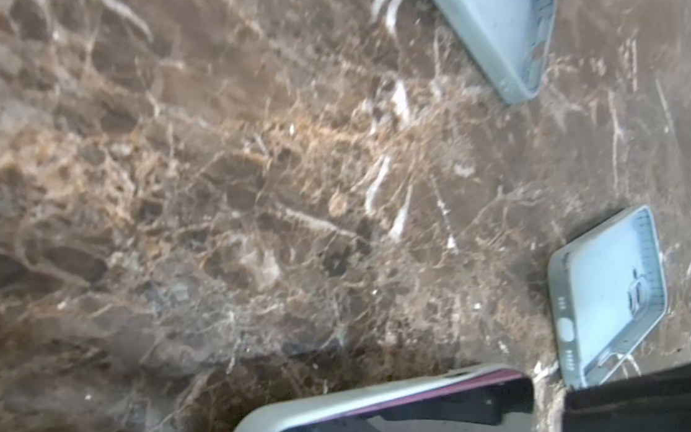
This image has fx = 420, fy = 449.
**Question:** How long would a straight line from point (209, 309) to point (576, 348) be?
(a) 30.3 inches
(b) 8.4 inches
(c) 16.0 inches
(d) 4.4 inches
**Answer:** b

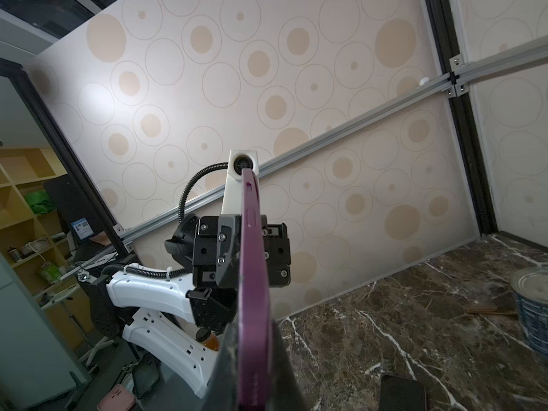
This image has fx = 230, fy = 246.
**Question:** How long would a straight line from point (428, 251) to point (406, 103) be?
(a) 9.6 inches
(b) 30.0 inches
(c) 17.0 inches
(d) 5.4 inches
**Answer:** c

